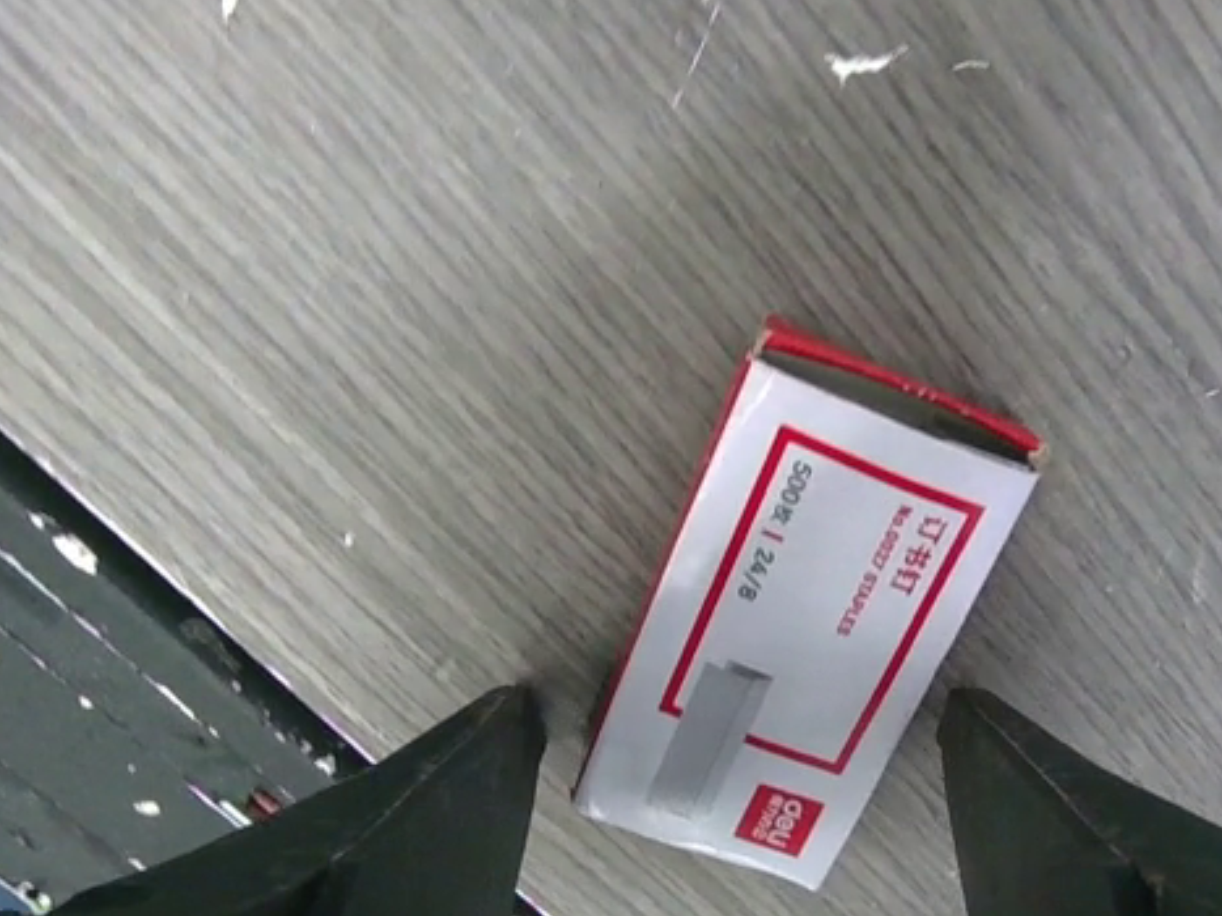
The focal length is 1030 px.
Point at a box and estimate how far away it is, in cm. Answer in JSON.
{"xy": [856, 503], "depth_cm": 12.7}
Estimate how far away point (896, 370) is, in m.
0.132
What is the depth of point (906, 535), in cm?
12.9
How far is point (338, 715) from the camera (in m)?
0.153
